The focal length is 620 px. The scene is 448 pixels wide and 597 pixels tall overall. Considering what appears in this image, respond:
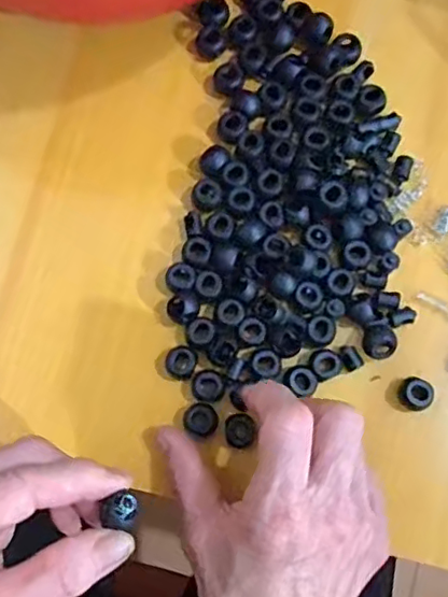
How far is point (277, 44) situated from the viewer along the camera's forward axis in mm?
363

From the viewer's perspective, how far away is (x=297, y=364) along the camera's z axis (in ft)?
1.07

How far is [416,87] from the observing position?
368 millimetres

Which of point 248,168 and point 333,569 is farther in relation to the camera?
point 248,168

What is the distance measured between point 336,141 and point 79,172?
146 mm

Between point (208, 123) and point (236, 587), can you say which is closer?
point (236, 587)

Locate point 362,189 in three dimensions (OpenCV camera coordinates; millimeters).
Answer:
(75, -59, 344)

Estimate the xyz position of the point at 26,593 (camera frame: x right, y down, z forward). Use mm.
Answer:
(-73, 109, 222)

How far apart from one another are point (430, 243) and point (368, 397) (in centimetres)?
9.3

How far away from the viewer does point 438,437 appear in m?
0.33

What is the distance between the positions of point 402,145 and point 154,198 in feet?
0.47

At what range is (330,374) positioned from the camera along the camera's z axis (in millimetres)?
324

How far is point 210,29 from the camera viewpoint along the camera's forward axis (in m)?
0.37

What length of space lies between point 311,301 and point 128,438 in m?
0.12

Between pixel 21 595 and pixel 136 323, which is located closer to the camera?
pixel 21 595

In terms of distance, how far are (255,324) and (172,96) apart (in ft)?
0.48

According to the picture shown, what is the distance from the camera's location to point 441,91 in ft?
1.21

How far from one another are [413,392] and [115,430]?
156mm

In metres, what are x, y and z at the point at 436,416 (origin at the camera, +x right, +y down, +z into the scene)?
(0.113, 0.063, 0.330)

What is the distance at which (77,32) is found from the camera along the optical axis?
37.4 cm

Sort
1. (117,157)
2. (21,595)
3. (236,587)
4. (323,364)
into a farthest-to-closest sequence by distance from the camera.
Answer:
1. (117,157)
2. (323,364)
3. (236,587)
4. (21,595)

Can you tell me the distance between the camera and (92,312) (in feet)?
1.11

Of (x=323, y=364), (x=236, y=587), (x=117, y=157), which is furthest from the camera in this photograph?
(x=117, y=157)
